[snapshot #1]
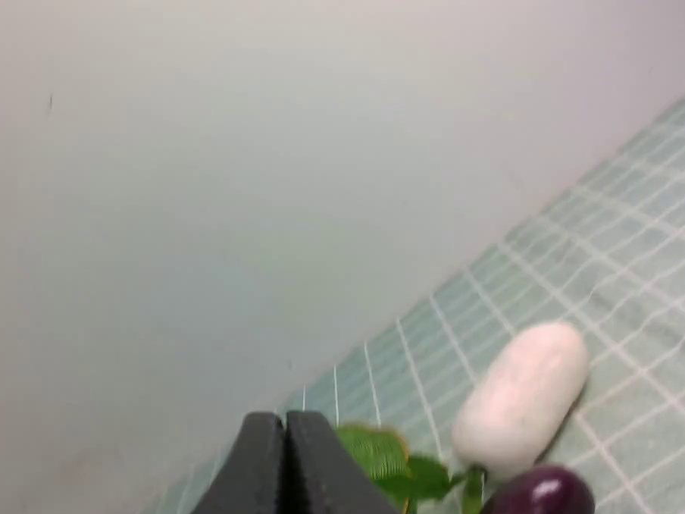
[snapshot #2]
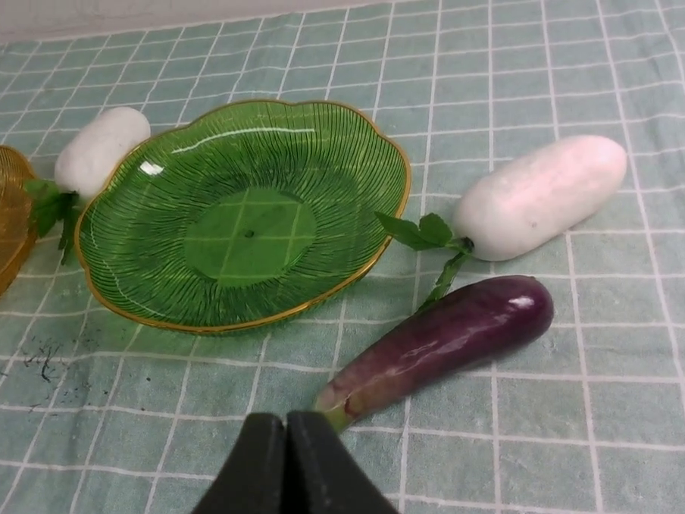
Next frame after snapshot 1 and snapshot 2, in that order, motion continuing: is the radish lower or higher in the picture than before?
Higher

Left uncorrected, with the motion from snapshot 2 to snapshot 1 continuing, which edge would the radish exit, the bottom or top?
Bottom

